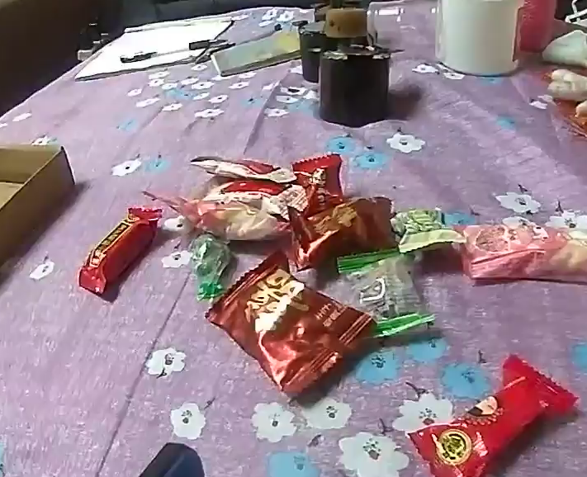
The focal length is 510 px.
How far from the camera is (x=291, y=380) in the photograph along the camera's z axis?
21.5 centimetres

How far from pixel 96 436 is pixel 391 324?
0.153 meters

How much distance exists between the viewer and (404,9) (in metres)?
0.493

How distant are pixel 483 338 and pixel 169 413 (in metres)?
0.153

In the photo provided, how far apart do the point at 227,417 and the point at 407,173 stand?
0.685 ft

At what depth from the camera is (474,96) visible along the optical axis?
397 mm

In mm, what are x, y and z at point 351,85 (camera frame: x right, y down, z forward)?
(41, -121, 387)

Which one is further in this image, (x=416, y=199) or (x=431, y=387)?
(x=416, y=199)

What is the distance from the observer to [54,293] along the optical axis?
11.94 inches

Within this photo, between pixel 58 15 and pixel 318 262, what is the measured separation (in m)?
1.738

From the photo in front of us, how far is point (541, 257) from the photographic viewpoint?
24.3 centimetres

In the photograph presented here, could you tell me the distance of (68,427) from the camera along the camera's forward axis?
0.222 metres

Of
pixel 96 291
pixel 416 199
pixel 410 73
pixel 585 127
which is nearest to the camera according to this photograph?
pixel 96 291

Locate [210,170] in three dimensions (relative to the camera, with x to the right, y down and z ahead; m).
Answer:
(-0.059, -0.048, 0.352)

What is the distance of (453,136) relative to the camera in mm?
374

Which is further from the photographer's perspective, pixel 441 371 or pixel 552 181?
pixel 552 181

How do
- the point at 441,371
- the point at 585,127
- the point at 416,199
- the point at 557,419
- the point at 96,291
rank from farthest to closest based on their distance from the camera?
1. the point at 585,127
2. the point at 416,199
3. the point at 96,291
4. the point at 441,371
5. the point at 557,419

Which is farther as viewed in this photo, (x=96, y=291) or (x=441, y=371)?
(x=96, y=291)

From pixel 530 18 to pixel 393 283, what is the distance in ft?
1.408

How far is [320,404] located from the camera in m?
0.214

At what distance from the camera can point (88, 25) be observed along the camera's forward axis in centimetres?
167.9

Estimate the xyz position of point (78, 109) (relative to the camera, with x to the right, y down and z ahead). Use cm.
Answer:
(-26.0, -15.4, 55.2)

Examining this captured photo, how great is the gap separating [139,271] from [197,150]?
0.140 metres
